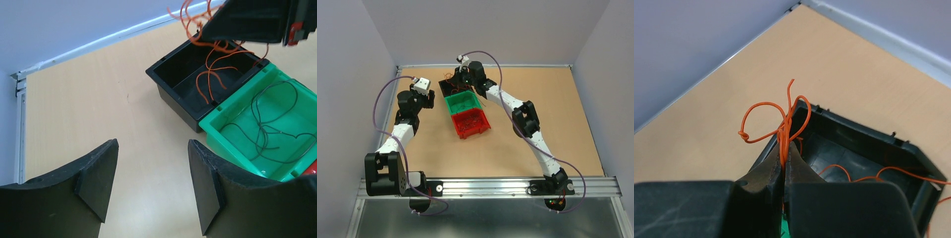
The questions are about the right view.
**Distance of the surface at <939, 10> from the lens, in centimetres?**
26.4 centimetres.

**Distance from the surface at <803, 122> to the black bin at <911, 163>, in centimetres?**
12.6 centimetres.

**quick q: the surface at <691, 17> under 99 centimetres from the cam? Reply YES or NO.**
YES.

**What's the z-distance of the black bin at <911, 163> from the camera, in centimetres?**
19.3 centimetres.

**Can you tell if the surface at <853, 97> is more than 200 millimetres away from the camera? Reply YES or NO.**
YES.

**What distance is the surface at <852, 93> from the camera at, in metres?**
0.312 metres.

